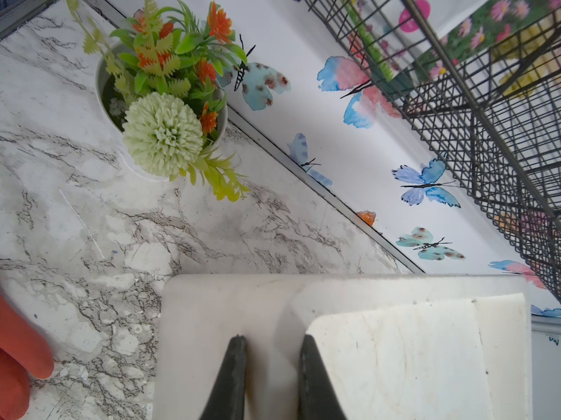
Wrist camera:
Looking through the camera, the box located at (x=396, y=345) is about 169 millimeters away.
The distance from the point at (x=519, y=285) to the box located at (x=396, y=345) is 103 millimeters.
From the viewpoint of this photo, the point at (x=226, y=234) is 359 millimeters away.
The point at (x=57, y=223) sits 247 millimeters from the camera.
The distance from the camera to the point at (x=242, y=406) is 60 millimeters.
